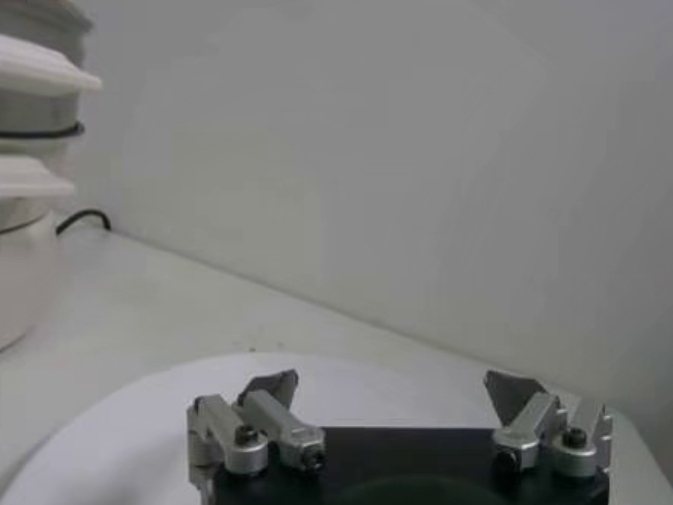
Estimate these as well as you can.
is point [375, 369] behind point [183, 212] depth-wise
No.
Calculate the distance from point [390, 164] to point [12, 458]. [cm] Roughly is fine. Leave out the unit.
39
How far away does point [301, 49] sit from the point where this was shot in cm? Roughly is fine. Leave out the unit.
53
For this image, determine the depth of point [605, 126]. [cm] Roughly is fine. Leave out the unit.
44
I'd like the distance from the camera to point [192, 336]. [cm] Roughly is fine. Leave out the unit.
42
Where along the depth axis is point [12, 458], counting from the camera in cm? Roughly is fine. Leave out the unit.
26
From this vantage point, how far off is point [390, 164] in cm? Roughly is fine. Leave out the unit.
51
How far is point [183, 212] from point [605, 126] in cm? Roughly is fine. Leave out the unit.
46
